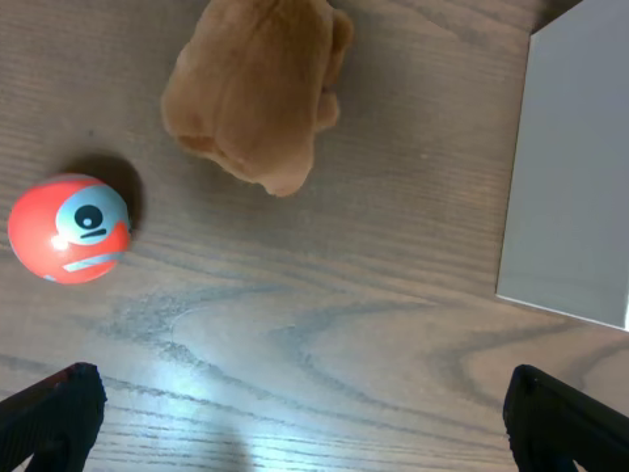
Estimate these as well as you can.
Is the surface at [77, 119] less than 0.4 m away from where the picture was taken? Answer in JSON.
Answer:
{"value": true}
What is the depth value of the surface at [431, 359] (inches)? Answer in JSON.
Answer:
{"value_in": 11.7}
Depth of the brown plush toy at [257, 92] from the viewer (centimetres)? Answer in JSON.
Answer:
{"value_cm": 19.9}
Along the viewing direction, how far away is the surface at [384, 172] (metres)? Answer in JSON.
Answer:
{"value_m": 0.288}
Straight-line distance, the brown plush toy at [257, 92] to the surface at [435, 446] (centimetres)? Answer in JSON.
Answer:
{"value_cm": 26.2}
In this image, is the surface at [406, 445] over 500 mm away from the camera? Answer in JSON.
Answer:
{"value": false}
